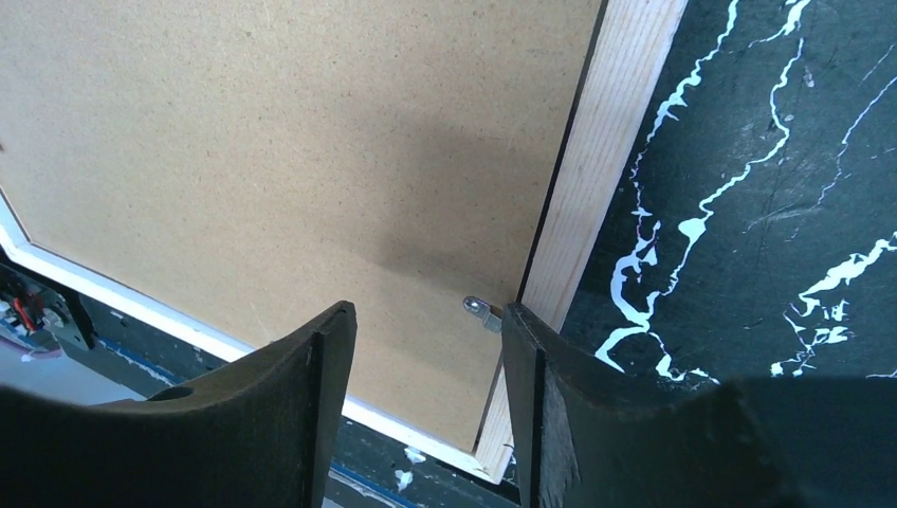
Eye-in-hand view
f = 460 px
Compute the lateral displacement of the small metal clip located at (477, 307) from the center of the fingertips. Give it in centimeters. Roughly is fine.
2 centimeters to the right.
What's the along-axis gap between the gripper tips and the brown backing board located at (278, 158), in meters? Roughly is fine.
Approximately 0.06 meters.
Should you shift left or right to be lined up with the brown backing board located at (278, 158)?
Left.
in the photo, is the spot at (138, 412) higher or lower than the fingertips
Lower.
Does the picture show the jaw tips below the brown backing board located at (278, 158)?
Yes.
